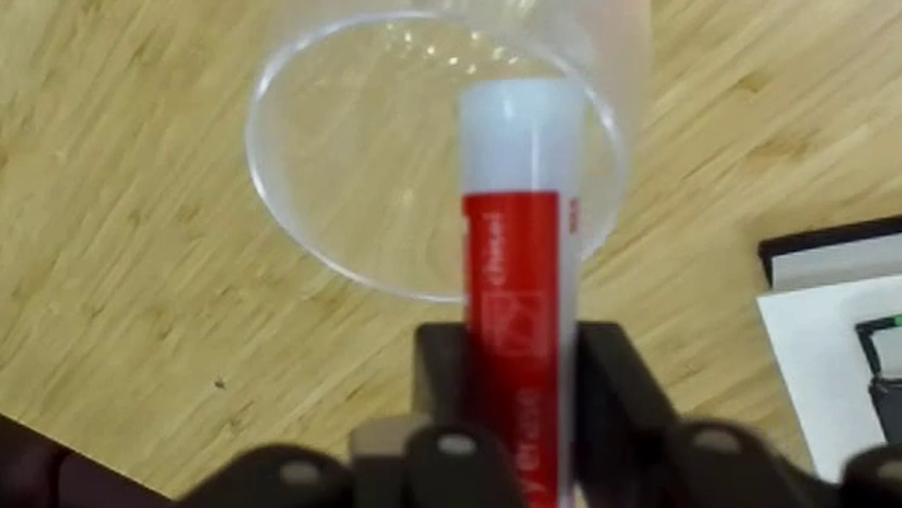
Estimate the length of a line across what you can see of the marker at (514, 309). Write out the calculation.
Actual size ≈ 1.5 cm
Endpoints: (467, 309), (574, 309)
Apparent size = 574 - 467 = 107 px
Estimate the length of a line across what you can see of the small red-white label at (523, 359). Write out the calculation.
Actual size ≈ 1.2 cm
Endpoints: (473, 360), (560, 359)
Apparent size = √((560 - 473)² + (360 - 359)²) = 87 px
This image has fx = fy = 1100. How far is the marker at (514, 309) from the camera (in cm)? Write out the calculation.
Depth = focal length × actual size / apparent size = 1100 × 1.5 / 107 = 15.4 cm
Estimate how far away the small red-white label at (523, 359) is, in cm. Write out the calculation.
Depth = focal length × actual size / apparent size = 1100 × 1.2 / 87 = 15.2 cm
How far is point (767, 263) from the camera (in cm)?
40.9
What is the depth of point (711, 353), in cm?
45.7
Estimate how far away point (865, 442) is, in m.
0.418
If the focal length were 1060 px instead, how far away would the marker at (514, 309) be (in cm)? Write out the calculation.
Depth = focal length × actual size / apparent size = 1060 × 1.5 / 107 = 14.9 cm
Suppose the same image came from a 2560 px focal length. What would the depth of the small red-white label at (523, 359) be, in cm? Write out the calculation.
Depth = focal length × actual size / apparent size = 2560 × 1.2 / 87 = 35.3 cm
